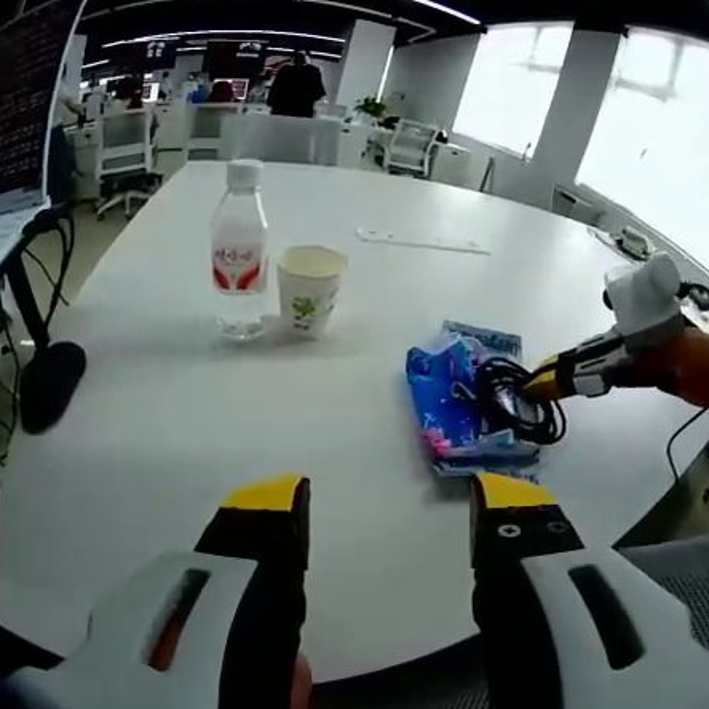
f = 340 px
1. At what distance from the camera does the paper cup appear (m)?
about 0.319 metres
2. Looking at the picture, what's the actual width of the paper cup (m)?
about 0.057 metres
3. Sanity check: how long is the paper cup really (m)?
about 0.092 metres
